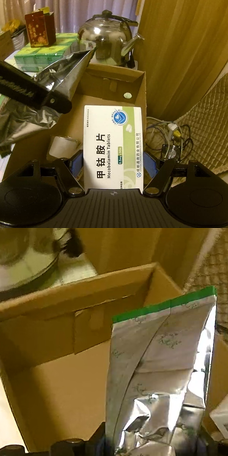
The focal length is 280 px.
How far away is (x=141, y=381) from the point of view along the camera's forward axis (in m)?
0.125

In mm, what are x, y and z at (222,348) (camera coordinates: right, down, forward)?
(113, 6, 277)

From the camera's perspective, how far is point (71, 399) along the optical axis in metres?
0.355

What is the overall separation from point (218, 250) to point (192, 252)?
165mm

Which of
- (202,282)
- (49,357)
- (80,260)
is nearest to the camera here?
(49,357)

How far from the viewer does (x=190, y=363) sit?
116 mm

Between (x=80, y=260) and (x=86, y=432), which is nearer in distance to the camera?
(x=86, y=432)

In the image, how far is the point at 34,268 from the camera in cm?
43.7

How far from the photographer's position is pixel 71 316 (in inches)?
13.10

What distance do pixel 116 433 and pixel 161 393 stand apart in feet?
0.088

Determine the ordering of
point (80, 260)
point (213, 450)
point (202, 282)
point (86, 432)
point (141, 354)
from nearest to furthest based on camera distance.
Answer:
point (213, 450) < point (141, 354) < point (86, 432) < point (80, 260) < point (202, 282)

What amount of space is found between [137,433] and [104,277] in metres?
0.228

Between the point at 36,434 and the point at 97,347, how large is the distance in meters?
0.154

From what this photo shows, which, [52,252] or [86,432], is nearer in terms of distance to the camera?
[86,432]

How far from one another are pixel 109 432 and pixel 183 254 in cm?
83.0

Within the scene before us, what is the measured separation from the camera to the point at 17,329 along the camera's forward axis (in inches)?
11.89

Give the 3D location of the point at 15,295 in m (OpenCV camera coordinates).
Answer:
(-0.161, -0.076, 0.433)

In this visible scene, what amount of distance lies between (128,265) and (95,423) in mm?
543

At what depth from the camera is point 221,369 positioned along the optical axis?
289 mm

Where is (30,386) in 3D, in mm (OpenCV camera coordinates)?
(-113, 57, 357)

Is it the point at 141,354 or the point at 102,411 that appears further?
the point at 102,411

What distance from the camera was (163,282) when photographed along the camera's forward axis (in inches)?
13.20

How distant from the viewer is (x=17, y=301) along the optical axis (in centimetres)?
27.4
